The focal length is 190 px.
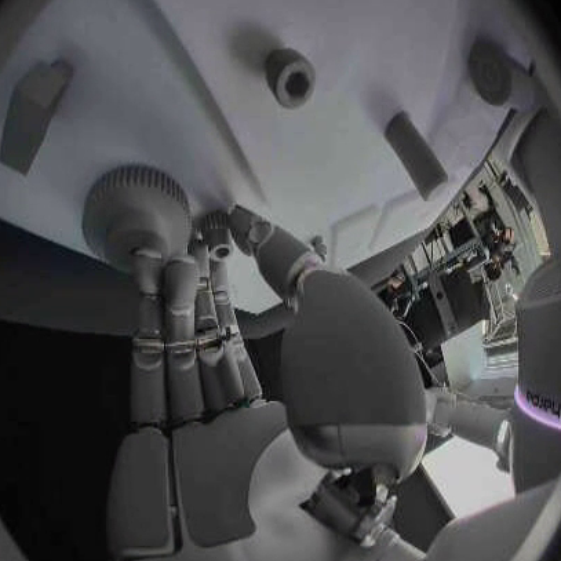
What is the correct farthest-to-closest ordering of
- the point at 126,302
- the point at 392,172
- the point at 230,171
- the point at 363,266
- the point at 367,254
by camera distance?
the point at 363,266, the point at 367,254, the point at 126,302, the point at 392,172, the point at 230,171

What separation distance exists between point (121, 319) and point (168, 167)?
0.19 meters

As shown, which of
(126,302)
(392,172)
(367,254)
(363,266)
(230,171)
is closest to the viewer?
(230,171)

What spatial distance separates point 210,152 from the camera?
7.6 centimetres

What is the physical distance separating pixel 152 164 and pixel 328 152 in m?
0.09

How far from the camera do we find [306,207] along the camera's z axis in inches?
5.39

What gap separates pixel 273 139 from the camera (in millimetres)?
71

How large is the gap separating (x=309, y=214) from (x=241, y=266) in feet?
0.25

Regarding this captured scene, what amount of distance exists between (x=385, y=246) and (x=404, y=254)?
0.698ft

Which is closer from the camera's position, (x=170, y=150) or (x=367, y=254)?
(x=170, y=150)

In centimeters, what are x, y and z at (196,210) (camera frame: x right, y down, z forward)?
(-5.0, -3.5, 10.2)

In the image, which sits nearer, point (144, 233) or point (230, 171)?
point (144, 233)

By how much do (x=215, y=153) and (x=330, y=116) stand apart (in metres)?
0.05

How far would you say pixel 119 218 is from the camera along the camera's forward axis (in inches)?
2.44

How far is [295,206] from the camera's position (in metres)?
0.13

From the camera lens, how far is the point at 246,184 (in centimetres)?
10.1

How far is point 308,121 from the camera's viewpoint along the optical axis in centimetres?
6.9

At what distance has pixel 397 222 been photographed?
214 mm

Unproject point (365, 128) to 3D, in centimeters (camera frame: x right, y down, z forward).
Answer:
(4.4, -6.1, 7.8)

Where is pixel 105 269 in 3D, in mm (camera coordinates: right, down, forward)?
(-134, -10, 103)

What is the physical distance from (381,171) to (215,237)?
11.9 centimetres

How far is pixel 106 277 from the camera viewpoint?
0.11 meters

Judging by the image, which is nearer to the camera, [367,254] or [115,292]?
[115,292]
